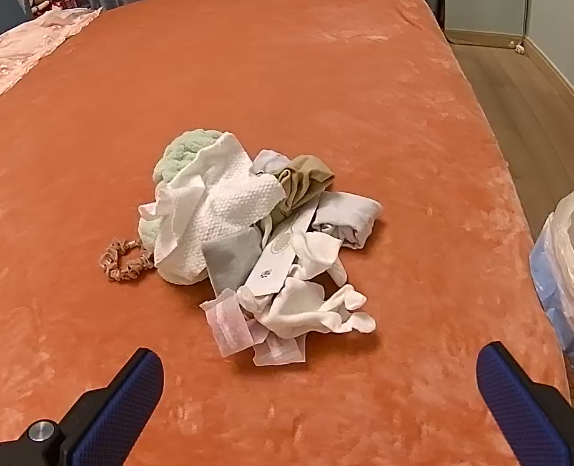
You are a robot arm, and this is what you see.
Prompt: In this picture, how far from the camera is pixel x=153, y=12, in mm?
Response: That's 1250 millimeters.

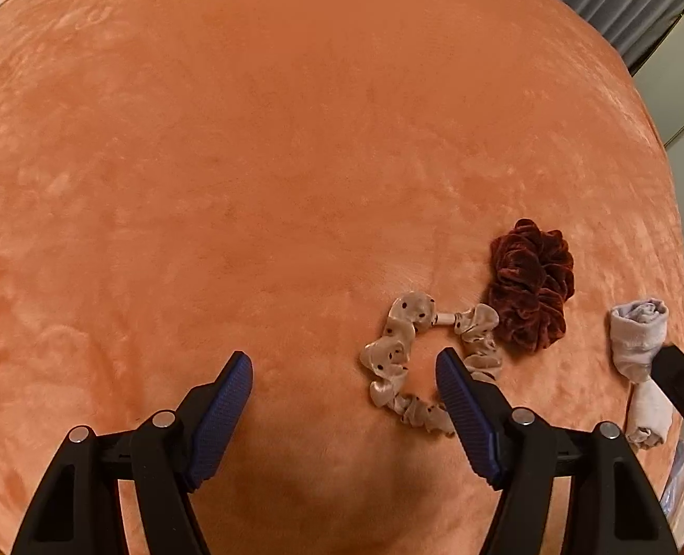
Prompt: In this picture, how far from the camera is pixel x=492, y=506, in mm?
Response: That's 139 millimeters.

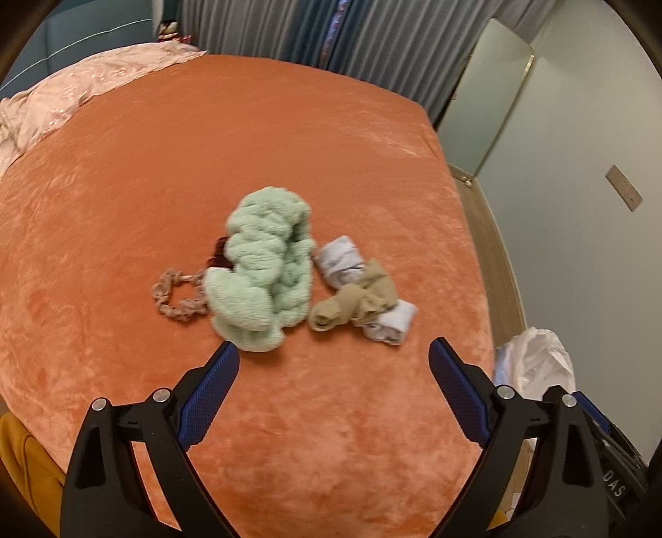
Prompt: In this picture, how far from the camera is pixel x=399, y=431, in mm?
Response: That's 241 millimeters.

